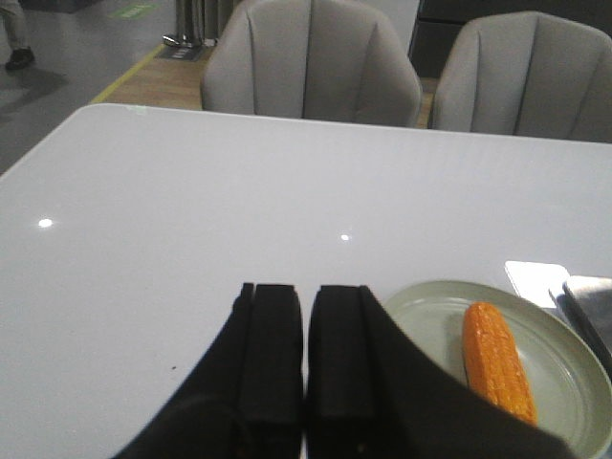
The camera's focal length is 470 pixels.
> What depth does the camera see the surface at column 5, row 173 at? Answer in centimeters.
about 64.1 centimeters
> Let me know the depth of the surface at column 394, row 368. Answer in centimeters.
about 7.7 centimeters
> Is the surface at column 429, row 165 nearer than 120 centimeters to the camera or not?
yep
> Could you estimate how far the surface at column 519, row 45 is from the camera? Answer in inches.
about 44.4 inches
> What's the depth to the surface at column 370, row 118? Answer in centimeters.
about 110.5 centimeters
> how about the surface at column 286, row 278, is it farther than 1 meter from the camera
nope
